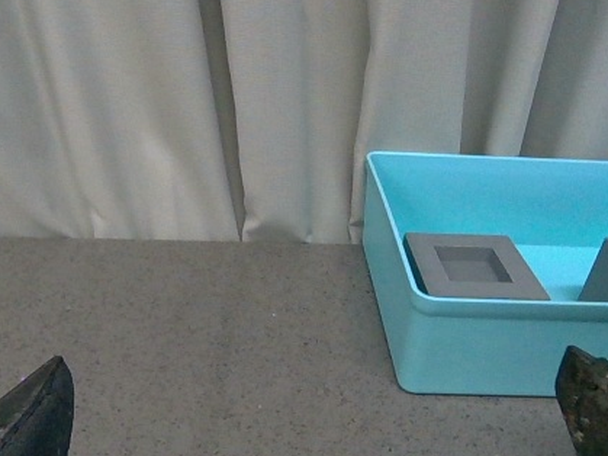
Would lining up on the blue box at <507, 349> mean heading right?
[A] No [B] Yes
[B]
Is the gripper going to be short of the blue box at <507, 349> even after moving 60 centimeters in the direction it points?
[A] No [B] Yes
[A]
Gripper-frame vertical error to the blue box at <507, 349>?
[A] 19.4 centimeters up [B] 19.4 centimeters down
[B]
